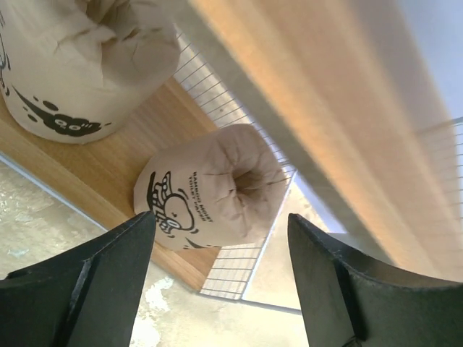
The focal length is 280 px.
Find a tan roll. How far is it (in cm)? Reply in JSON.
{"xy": [213, 189], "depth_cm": 20.7}
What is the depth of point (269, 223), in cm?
24.9
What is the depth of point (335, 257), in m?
0.089
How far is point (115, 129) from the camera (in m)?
0.265
